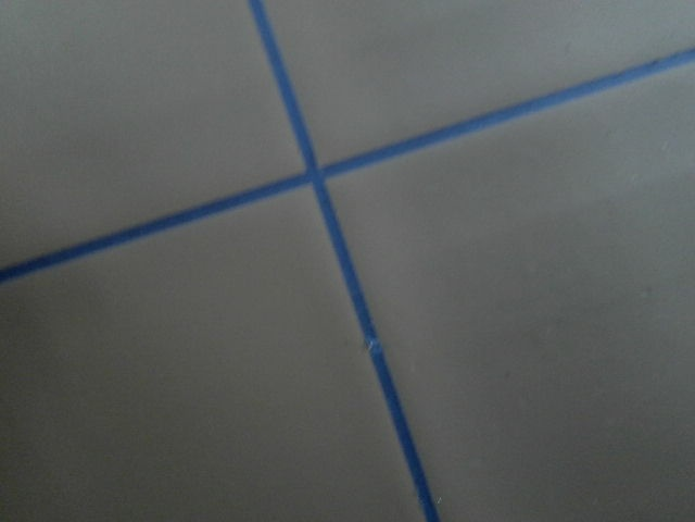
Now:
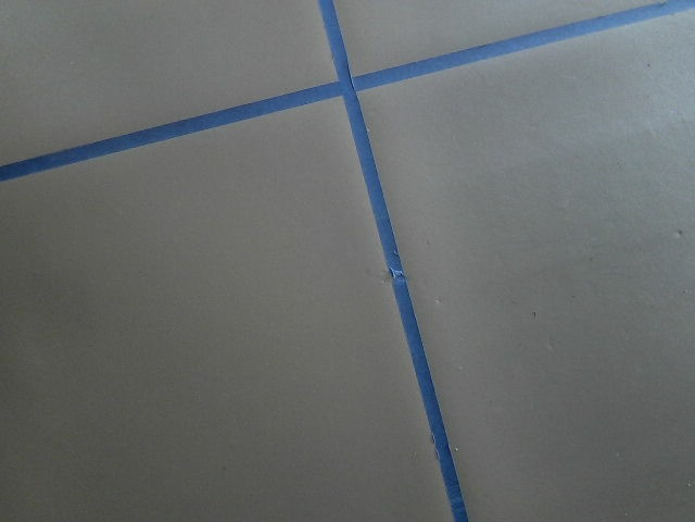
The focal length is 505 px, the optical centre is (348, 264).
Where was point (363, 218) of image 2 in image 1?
[339, 295]
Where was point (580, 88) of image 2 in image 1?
[541, 160]
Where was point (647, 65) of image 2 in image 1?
[609, 131]
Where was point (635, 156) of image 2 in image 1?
[599, 220]
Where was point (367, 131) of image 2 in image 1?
[338, 216]
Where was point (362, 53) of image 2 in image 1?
[329, 145]
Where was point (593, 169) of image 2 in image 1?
[557, 236]
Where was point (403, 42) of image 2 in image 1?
[366, 132]
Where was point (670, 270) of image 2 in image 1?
[639, 328]
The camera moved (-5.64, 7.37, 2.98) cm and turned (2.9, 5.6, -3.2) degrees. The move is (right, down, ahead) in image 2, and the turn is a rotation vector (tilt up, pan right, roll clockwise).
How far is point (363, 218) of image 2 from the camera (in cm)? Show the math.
Same point in image 1: (339, 295)
Lens distortion: small
With the camera's turn undone = (339, 295) rotated by (-2.9, -5.6, 3.2) degrees = (287, 319)
Parallax in y = 319 - 218 = 101 px
Pixels from centre = 319 - 264 = 55 px
Depth = (focal length · move down - pixels from centre · move ahead) / parallax = (505 · 7.37 - 55 · 2.98) / 101 = (3721.85 - 163.9) / 101 = 3557.95 / 101 = 35.2 cm
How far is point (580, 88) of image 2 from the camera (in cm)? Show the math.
Same point in image 1: (541, 160)
Lens distortion: small
With the camera's turn undone = (541, 160) rotated by (-2.9, -5.6, 3.2) degrees = (489, 198)
Parallax in y = 198 - 88 = 110 px
Pixels from centre = 198 - 264 = -66 px
Depth = (focal length · move down - pixels from centre · move ahead) / parallax = (505 · 7.37 - (-66) · 2.98) / 110 = (3721.85 - (-196.68)) / 110 = 3918.53 / 110 = 35.6 cm
